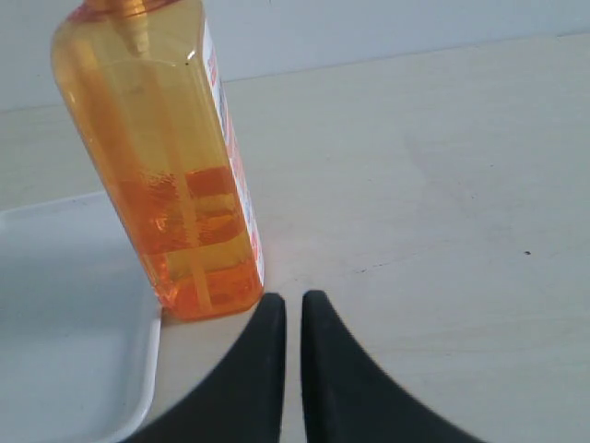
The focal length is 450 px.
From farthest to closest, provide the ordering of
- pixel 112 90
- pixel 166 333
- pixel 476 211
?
pixel 476 211 → pixel 166 333 → pixel 112 90

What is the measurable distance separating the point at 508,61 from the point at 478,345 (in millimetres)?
453

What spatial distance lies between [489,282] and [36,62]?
0.644m

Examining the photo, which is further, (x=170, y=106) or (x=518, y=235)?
(x=518, y=235)

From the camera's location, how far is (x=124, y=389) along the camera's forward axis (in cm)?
29.7

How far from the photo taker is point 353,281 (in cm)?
34.2

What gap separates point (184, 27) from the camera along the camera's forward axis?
0.778 ft

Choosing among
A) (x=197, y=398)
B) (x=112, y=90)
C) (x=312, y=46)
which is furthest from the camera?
(x=312, y=46)

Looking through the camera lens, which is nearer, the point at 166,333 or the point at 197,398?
the point at 197,398

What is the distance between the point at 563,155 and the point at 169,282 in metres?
0.372

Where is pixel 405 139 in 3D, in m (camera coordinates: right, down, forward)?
(0.120, -0.067, 0.488)

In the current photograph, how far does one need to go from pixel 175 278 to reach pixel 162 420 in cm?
25.2

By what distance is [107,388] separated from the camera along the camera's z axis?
30.0 cm

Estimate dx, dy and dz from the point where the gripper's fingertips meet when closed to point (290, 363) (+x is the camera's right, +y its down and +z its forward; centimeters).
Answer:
(-0.1, 7.4, 18.2)

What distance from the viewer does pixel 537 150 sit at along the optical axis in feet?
1.444

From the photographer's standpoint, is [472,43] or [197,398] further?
[472,43]

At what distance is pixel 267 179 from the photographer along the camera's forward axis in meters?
0.465

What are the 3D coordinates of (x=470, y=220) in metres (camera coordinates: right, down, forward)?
(0.147, 0.015, 0.378)

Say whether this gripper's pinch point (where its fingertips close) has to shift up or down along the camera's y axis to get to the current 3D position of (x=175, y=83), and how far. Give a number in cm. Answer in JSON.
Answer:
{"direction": "up", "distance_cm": 9.2}

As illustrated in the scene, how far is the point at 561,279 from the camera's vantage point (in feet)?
1.047

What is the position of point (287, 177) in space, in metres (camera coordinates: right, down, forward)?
(-0.006, -0.025, 0.462)

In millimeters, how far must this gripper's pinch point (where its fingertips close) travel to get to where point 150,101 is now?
159

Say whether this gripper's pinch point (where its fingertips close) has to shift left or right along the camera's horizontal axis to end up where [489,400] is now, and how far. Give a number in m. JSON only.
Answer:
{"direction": "right", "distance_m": 0.112}

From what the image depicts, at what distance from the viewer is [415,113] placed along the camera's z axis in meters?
0.531

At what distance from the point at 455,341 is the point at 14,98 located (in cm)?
68.6

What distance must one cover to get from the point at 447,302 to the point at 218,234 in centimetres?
16.4

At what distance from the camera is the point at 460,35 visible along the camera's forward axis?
646mm
